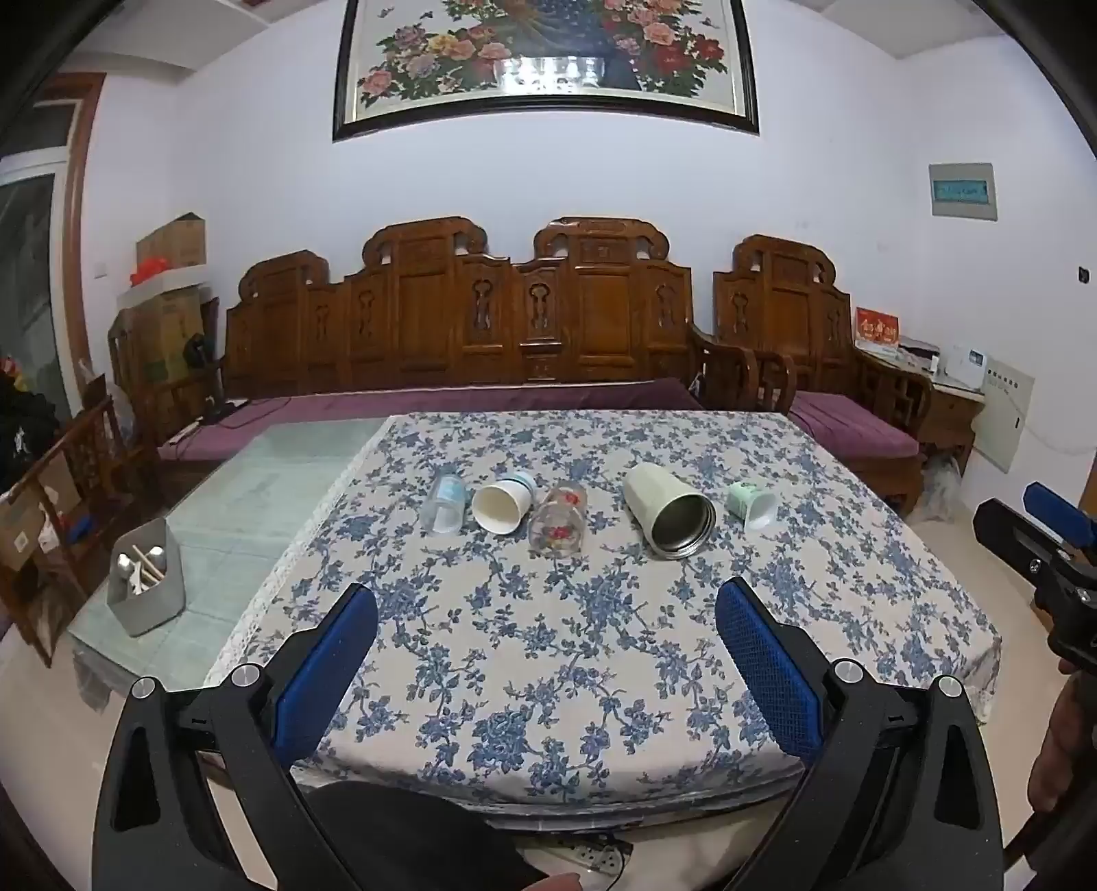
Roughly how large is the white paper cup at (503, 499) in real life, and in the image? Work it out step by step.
Real size ≈ 9.7 cm
Opposite edges: (484, 528), (523, 471)
Apparent size = √((523 - 484)² + (528 - 471)²) = 69 px
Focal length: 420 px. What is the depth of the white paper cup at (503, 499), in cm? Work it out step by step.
Distance from the camera = focal length · real size / apparent size = 420 · 9.7 / 69 = 59.0 cm
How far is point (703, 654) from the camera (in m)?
0.37
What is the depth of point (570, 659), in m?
0.37
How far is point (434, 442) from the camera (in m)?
0.83
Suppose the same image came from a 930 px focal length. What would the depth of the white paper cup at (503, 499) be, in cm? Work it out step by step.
Distance from the camera = focal length · real size / apparent size = 930 · 9.7 / 69 = 130.7 cm
